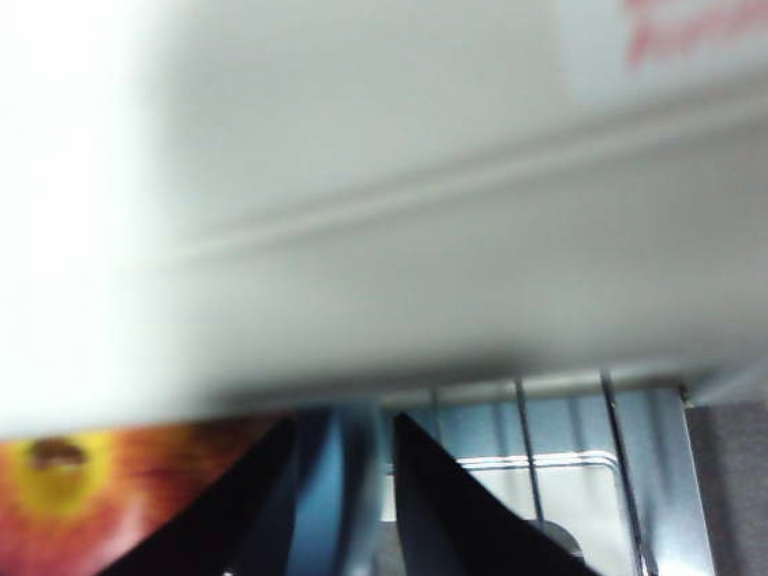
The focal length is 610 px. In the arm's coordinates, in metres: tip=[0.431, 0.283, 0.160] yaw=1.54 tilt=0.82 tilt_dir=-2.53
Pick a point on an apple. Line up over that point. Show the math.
Apple: at (60, 511)
Going straight down, the gripper lands at: (494, 444)
Offset right in the picture: about -0.061 m
Offset up in the picture: about -0.016 m
Picture right, in the arm's axes = (cos(yaw), sin(yaw)) = (cos(1.54), sin(1.54)) = (0.031, 1.000)
Picture up, in the arm's axes = (-sin(yaw), cos(yaw)) = (-1.000, 0.031)
Move = offset right * picture right + offset up * picture up = -0.061 * (0.031, 1.000) + (-0.016) * (-1.000, 0.031) = (0.014, -0.061) m
Goal = tip + move = (0.431, 0.283) + (0.014, -0.061) = (0.445, 0.222) m
Distance to move = sqrt(0.014^2 + (-0.061)^2) = 0.063 m
Lined up to begin with (within 0.02 m)? 0.063 >= 0.02, so no
